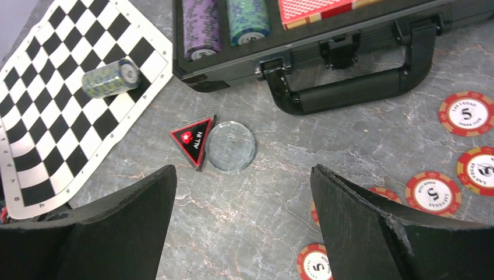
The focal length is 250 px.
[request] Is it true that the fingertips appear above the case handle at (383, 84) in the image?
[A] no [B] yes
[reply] [A] no
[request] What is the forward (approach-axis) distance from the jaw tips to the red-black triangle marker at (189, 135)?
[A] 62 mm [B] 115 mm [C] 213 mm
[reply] [B] 115 mm
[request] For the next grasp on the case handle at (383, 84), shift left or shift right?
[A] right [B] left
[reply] [A] right
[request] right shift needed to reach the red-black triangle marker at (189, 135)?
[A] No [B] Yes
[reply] [A] No
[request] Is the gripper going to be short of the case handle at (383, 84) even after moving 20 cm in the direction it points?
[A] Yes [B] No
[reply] [B] No
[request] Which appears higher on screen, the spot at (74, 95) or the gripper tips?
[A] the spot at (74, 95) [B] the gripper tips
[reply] [A] the spot at (74, 95)
